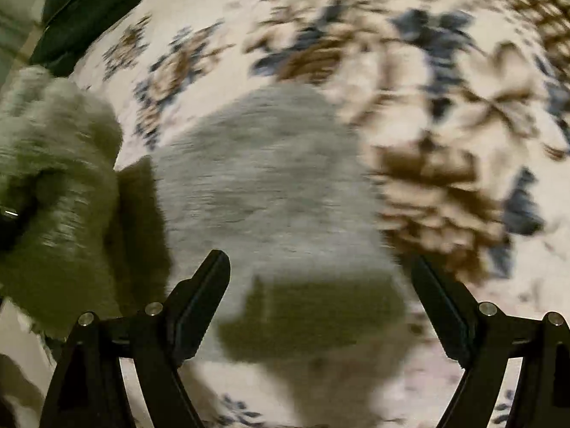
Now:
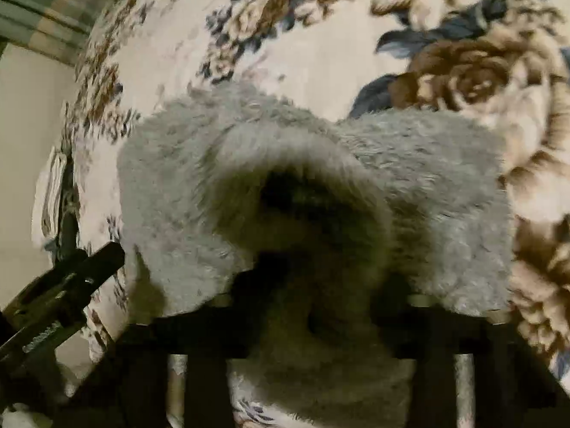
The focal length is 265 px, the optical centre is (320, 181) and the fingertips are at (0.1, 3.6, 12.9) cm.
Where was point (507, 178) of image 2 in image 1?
[355, 123]
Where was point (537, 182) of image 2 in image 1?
[385, 116]
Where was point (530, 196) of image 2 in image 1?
[381, 129]
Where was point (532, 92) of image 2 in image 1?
[363, 58]
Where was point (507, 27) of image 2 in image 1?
[342, 22]
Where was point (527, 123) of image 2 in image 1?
[362, 80]
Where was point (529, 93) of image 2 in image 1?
[360, 59]
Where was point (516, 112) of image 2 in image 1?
[352, 76]
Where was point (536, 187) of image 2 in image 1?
[385, 120]
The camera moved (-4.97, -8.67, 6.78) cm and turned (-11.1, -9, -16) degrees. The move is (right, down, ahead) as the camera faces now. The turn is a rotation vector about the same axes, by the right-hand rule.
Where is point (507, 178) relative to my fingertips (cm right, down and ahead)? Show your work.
In image 1: (355, 123)
Lens distortion: significant, but it mostly cancels in the depth
With the camera's turn undone = (355, 123) rotated by (11.1, 9, 16) degrees = (426, 83)
Disparity in y = 83 - 178 = -95 px
Pixels from centre = 83 - 181 = -98 px
Depth = (focal length * move down - pixels from centre * move ahead) / disparity = (265 * (-8.67) - (-98) * 6.78) / (-95) = (-2297.55 - (-664.44)) / (-95) = -1633.11 / (-95) = 17.2 cm
Right of the camera: about 14.9 cm
Down from the camera: about -0.3 cm
From the fingertips = (right, down, depth) - fingertips = (14.9, -0.3, 17.2) - (0.1, 3.6, 12.9) = (14.8, -3.9, 4.3) cm
Between the fingers? no
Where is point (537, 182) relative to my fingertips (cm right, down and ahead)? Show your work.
In image 1: (385, 116)
Lens distortion: significant, but it mostly cancels in the depth
With the camera's turn undone = (385, 116) rotated by (11.1, 9, 16) degrees = (462, 83)
Disparity in y = 83 - 182 = -99 px
Pixels from centre = 83 - 181 = -98 px
Depth = (focal length * move down - pixels from centre * move ahead) / disparity = (265 * (-8.67) - (-98) * 6.78) / (-99) = (-2297.55 - (-664.44)) / (-99) = -1633.11 / (-99) = 16.5 cm
Right of the camera: about 18.2 cm
Down from the camera: about 0.0 cm
From the fingertips = (right, down, depth) - fingertips = (18.2, 0.0, 16.5) - (0.1, 3.6, 12.9) = (18.1, -3.6, 3.6) cm
Between the fingers? no
